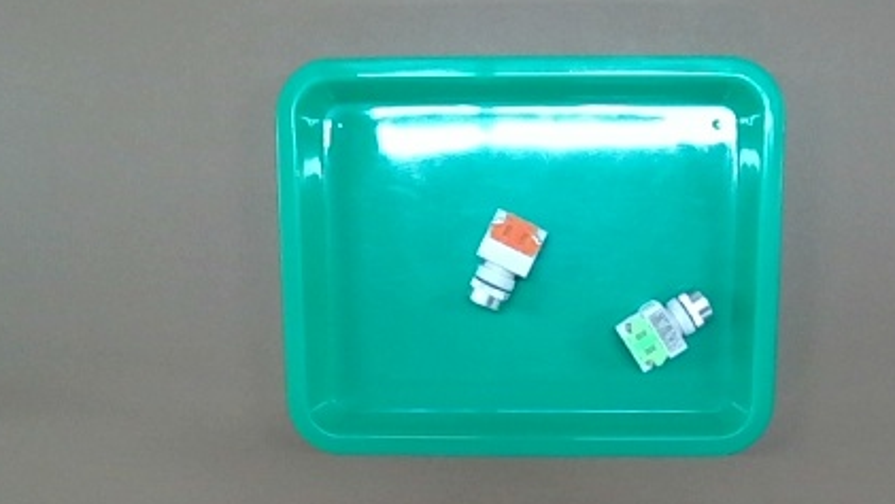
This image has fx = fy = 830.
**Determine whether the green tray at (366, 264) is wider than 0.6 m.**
no

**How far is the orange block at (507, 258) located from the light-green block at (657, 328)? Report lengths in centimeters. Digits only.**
11.1

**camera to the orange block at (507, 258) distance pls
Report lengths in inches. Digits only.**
21.3

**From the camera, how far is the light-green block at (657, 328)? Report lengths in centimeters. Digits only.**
55.0

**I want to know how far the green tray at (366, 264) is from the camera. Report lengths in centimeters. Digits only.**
57.8

